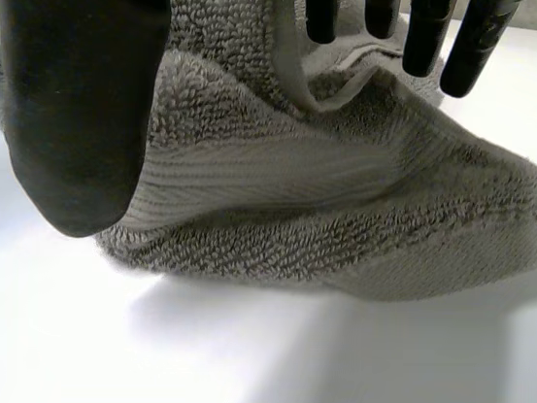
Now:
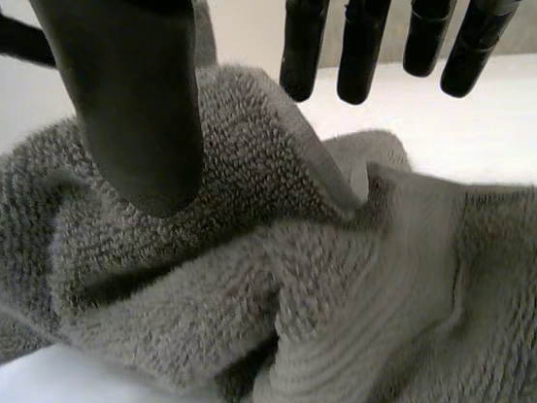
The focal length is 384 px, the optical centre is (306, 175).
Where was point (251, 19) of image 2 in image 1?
out of view
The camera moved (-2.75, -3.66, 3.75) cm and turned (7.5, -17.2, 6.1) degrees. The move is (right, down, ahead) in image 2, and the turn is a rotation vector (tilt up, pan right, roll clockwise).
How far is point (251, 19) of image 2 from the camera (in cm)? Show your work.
Match in image 1: out of view, so can't triangulate
Depth by eye ≈ 82.6 cm
